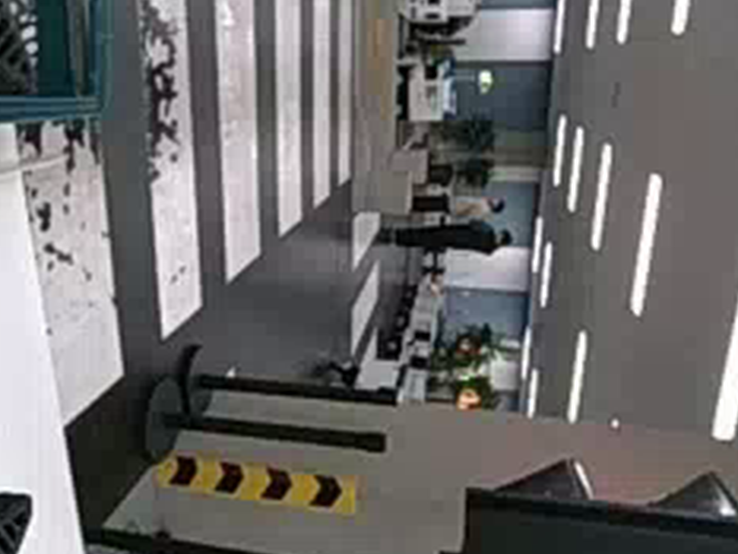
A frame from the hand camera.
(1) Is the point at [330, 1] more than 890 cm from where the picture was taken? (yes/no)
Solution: No
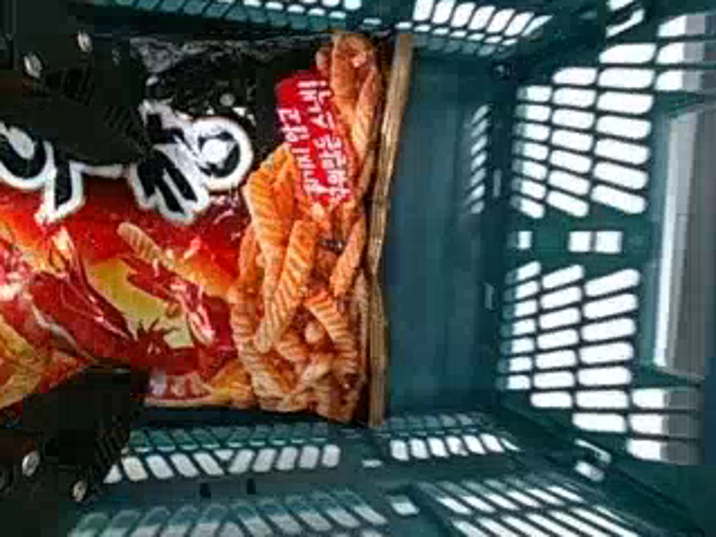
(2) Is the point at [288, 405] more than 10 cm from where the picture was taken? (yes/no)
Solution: Yes
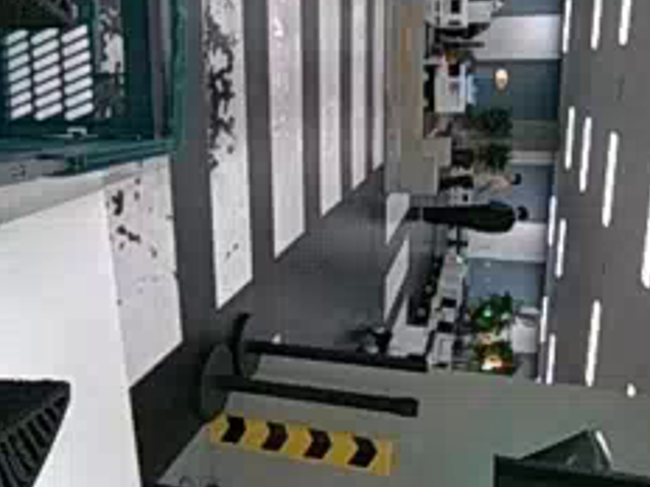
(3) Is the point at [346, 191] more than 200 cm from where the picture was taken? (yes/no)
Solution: Yes
